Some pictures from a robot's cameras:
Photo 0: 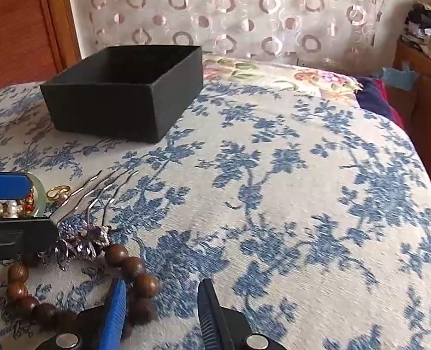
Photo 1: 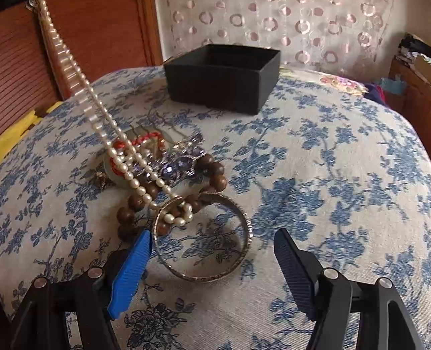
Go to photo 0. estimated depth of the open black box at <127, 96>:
21.8 cm
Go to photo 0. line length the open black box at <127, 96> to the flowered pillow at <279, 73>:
113.2 cm
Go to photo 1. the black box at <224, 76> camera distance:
21.2 cm
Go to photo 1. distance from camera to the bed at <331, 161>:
17.7 cm
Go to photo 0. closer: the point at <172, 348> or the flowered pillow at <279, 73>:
The point at <172, 348>
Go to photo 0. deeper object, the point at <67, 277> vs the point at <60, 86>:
The point at <60, 86>
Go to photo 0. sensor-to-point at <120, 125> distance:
24.0 cm
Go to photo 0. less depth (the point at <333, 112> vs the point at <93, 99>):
The point at <93, 99>
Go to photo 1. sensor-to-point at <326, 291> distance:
6.1 cm
